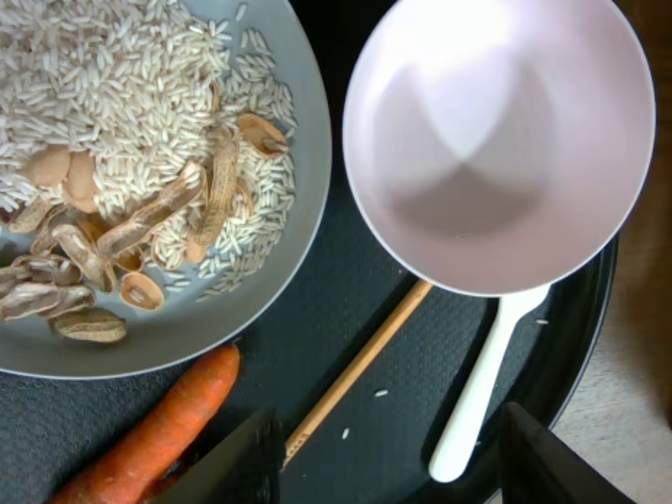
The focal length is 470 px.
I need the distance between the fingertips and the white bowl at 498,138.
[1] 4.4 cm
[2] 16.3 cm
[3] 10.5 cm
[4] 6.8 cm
2
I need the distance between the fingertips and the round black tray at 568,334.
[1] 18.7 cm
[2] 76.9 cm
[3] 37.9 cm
1
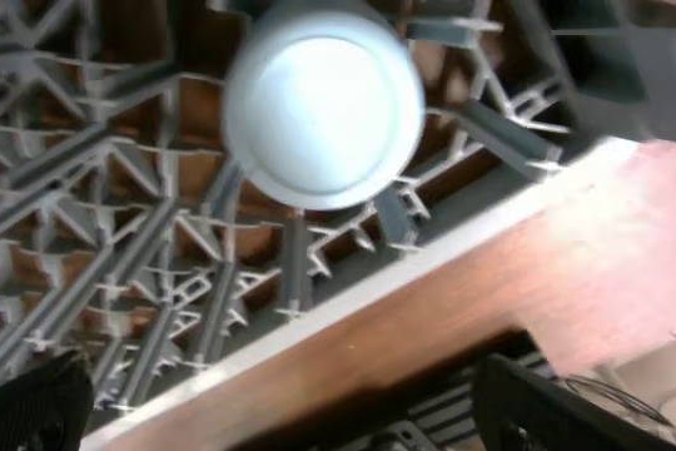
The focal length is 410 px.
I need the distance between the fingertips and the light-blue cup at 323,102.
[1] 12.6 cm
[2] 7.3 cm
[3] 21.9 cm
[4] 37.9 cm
2
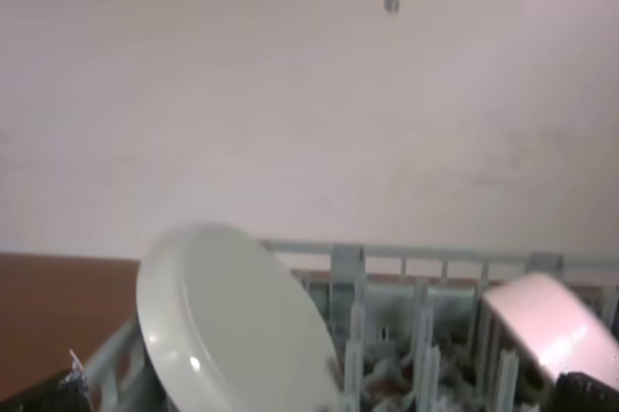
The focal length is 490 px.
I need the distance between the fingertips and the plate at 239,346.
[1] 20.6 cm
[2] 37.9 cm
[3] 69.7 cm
1
